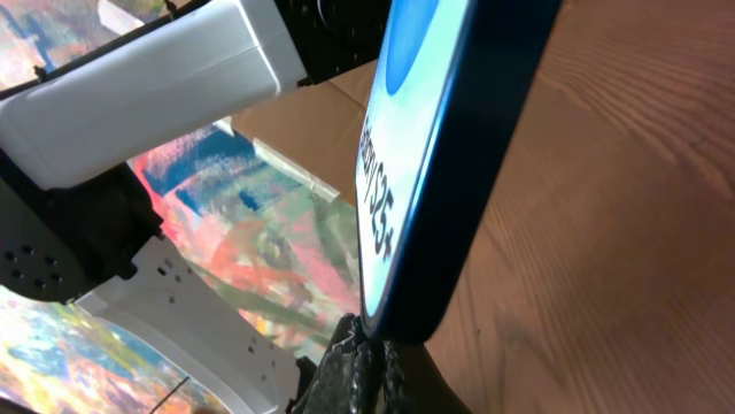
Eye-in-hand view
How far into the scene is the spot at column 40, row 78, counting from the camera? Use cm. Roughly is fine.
20
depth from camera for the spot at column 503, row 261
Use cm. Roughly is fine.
45
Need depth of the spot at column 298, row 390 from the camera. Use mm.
368
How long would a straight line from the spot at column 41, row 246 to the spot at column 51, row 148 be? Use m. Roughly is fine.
0.06
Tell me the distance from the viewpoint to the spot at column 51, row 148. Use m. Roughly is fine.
0.21
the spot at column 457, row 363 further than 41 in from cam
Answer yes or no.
no
